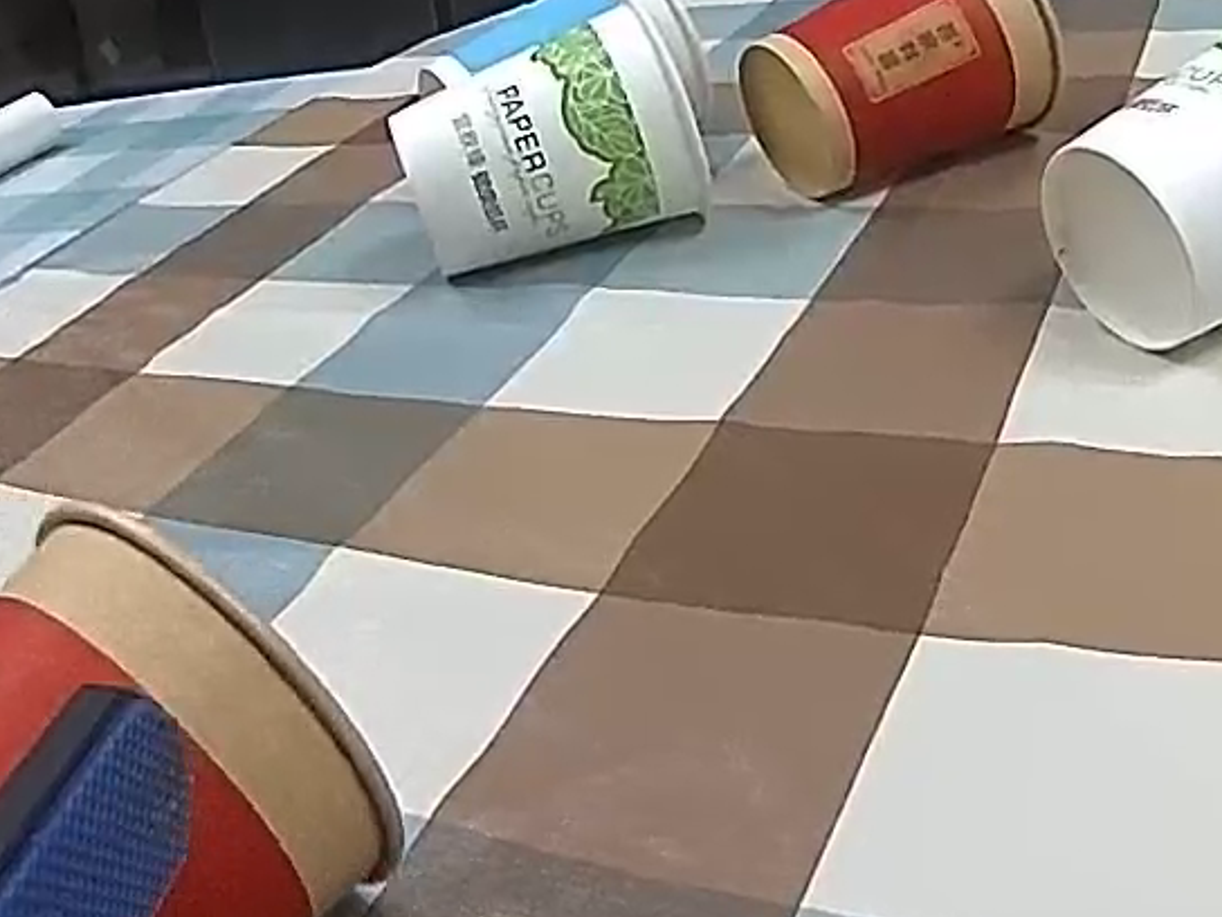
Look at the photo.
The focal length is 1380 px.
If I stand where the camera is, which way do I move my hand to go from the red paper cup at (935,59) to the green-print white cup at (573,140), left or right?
Left.

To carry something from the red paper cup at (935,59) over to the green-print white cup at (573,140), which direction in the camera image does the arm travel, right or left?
Left.

